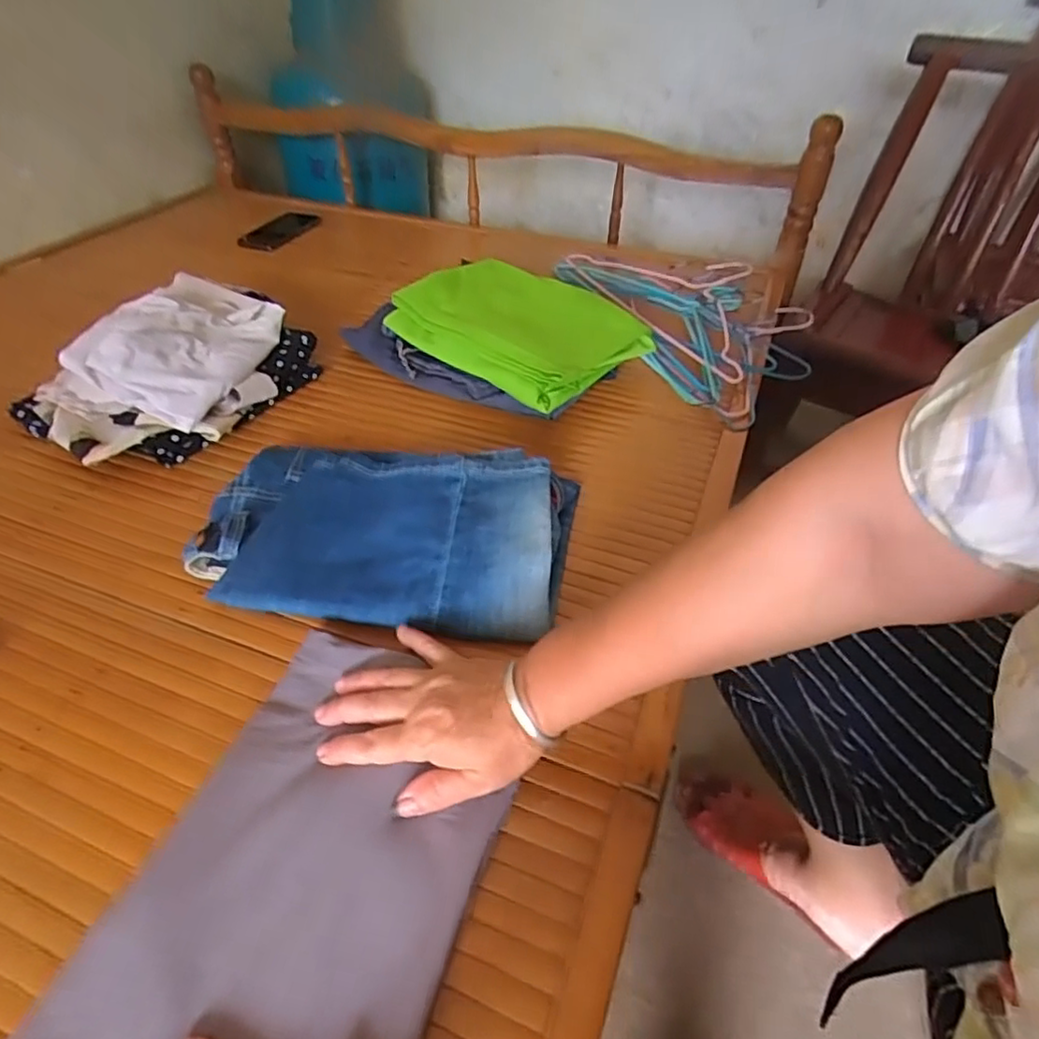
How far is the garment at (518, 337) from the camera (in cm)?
75.9
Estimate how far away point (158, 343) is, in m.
0.67
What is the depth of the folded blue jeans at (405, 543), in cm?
55.1
